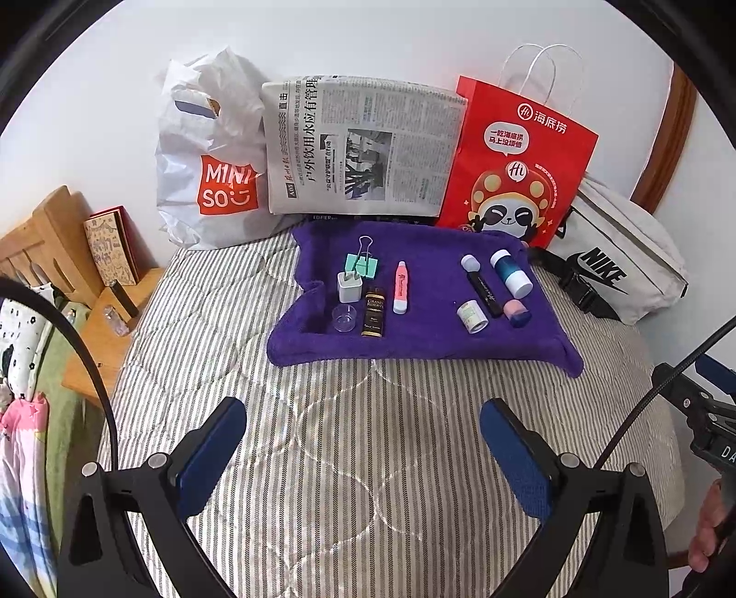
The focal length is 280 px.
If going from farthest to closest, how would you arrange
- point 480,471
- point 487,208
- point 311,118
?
point 487,208 → point 311,118 → point 480,471

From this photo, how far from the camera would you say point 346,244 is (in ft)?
1.32

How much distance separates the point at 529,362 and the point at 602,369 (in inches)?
6.29

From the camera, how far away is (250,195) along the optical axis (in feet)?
1.04

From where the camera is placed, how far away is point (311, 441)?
0.25m

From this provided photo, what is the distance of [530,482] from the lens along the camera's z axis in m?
0.06

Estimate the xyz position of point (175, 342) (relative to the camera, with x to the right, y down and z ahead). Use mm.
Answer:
(-235, 29, 297)

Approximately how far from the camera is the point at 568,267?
403mm

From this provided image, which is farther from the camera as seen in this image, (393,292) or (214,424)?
(393,292)

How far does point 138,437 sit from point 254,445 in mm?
146

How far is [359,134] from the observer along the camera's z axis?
12.61 inches

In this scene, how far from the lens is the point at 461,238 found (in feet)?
1.36

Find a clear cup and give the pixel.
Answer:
(345, 317)

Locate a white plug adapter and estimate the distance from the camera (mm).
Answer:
(347, 285), 329 mm

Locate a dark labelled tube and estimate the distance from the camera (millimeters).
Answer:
[373,312], 330 millimeters

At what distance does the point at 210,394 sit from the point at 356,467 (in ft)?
0.56

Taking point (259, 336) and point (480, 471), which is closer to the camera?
point (480, 471)

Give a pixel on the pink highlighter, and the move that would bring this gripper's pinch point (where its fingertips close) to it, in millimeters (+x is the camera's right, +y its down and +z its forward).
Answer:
(401, 287), offset (49, -75, 223)

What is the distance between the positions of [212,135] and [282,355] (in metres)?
0.25

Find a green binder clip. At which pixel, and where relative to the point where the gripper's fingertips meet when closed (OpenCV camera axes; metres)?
(362,266), offset (0.000, -0.106, 0.241)

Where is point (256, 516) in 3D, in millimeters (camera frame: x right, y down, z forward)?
(-96, 177, 196)

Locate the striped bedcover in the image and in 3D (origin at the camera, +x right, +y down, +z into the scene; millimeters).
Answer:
[368,460], at (5, 131, 242)

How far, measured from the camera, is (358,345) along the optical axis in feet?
0.93
